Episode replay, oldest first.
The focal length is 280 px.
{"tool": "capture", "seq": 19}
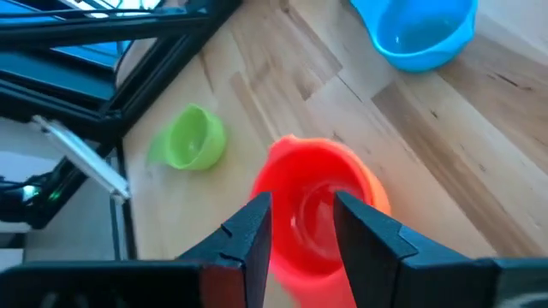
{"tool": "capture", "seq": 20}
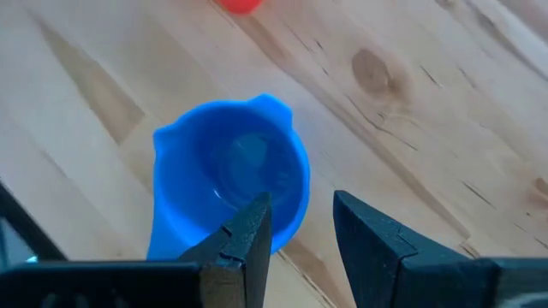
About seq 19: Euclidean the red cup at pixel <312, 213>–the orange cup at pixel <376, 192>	5 cm
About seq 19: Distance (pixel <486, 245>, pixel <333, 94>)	15 cm
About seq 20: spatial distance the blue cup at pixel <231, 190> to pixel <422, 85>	12 cm
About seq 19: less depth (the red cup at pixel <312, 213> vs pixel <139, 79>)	The red cup at pixel <312, 213>
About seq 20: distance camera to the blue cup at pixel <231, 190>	17 cm
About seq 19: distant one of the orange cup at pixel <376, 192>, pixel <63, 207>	Pixel <63, 207>
